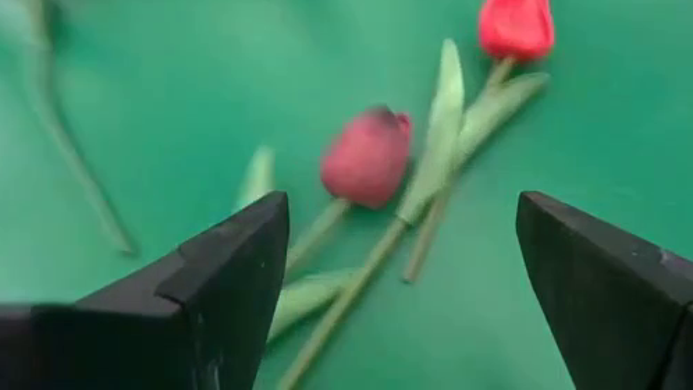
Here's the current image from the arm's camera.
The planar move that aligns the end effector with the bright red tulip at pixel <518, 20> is 6.7 cm to the right and 3.1 cm up.
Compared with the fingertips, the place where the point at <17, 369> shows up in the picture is lower.
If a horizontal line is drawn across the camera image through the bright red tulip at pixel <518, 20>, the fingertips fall below it.
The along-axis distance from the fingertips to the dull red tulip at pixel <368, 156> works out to 7.6 cm.
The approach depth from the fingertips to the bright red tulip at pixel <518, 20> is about 13.5 cm.
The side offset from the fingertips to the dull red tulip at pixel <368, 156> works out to 0.8 cm to the left.
